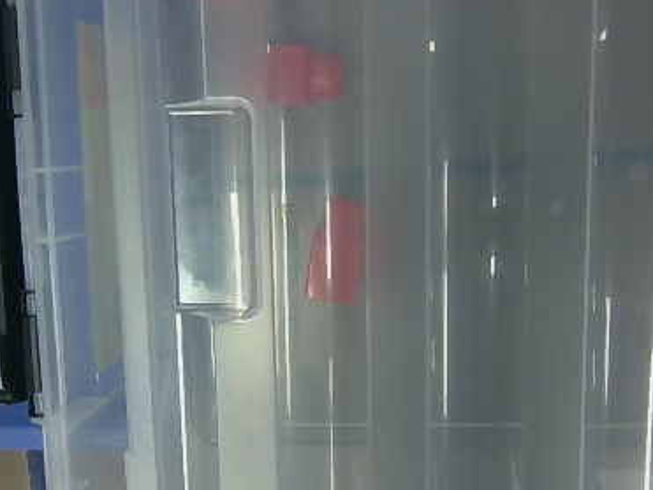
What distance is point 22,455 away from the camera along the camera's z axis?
0.508m

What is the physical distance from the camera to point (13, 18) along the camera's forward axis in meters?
0.305

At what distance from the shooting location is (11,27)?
0.306 m

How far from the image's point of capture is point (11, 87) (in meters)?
0.314
